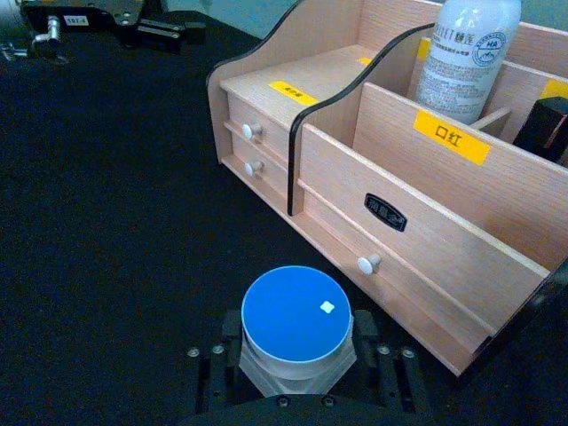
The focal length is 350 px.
depth reading for the surface at (x=426, y=158) (mm) = 233
the surface at (x=55, y=408) or the surface at (x=167, y=56) farther away = surface at (x=167, y=56)
the surface at (x=398, y=377) camera depth (mm) = 130
the surface at (x=62, y=98) vs the surface at (x=379, y=363) nearer = surface at (x=379, y=363)
distance from camera to the surface at (x=261, y=282) (mm) = 184
Euclidean distance the surface at (x=62, y=98) to the surface at (x=398, y=377) (mm) = 515
